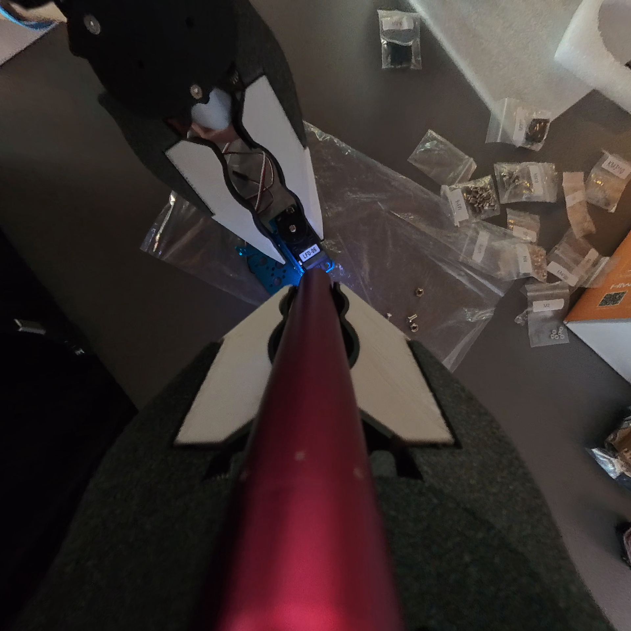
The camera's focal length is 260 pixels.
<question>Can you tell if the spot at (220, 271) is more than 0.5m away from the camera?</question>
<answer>no</answer>
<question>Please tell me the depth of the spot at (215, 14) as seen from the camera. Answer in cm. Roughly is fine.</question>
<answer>approx. 12cm</answer>
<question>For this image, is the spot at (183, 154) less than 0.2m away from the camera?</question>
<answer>yes</answer>
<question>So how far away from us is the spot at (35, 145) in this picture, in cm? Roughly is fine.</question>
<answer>approx. 23cm</answer>
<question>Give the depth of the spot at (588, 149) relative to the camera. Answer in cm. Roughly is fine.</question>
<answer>approx. 27cm</answer>
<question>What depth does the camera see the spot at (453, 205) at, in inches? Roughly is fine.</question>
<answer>approx. 10in</answer>
